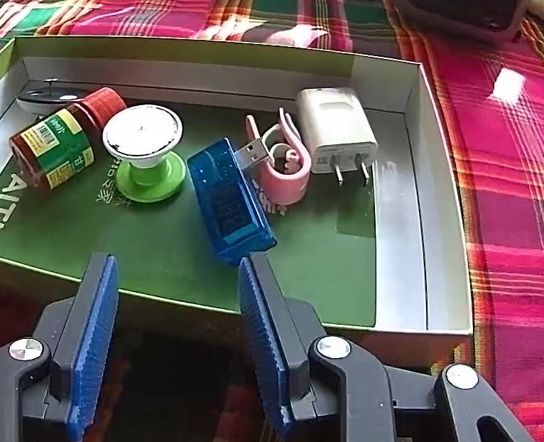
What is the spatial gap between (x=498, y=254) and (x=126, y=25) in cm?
28.2

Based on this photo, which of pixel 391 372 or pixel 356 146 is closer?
pixel 391 372

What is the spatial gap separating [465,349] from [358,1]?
0.290 meters

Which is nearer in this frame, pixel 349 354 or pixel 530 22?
pixel 349 354

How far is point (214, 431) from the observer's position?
0.141 meters

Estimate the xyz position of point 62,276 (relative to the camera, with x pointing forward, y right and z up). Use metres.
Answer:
(0.129, -0.066, -0.020)

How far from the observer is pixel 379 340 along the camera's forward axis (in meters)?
0.135

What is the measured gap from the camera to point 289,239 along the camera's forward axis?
0.621 feet

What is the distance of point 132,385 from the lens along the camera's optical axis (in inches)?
5.77

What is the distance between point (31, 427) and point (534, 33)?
0.458 m

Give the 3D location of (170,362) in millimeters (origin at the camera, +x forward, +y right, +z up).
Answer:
(154, -35, -53)

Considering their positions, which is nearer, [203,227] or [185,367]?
[185,367]

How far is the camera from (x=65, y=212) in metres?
0.185

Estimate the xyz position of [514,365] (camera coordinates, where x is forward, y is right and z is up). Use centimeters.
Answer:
(16.0, 10.6, -6.4)

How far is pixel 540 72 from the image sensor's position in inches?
11.70

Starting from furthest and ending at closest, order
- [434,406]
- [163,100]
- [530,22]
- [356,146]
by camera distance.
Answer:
[530,22] > [163,100] > [356,146] > [434,406]

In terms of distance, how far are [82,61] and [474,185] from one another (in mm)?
234

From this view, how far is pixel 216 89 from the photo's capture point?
0.233 meters

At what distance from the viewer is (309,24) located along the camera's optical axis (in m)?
0.302

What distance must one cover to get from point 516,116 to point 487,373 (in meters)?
0.177

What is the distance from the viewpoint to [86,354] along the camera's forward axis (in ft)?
0.255

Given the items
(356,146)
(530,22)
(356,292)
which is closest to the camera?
(356,292)
